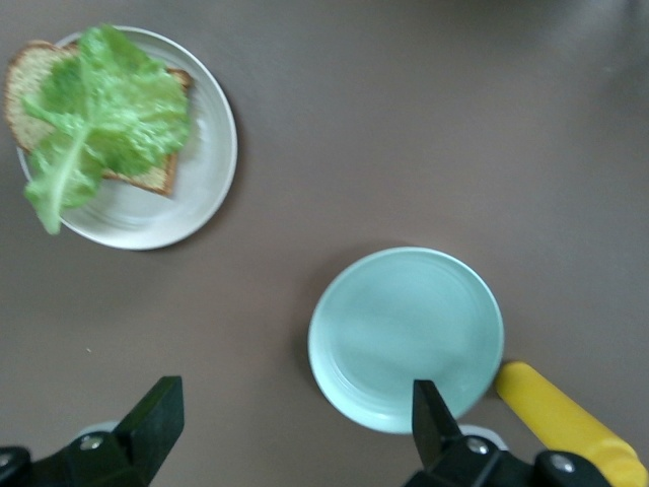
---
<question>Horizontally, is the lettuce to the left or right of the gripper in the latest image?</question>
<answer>Left.</answer>
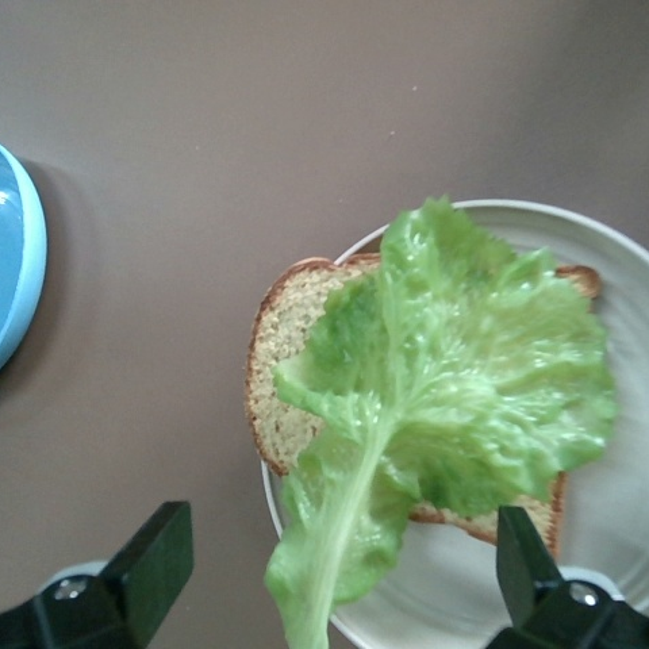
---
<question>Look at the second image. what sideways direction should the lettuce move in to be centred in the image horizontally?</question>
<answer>Left.</answer>
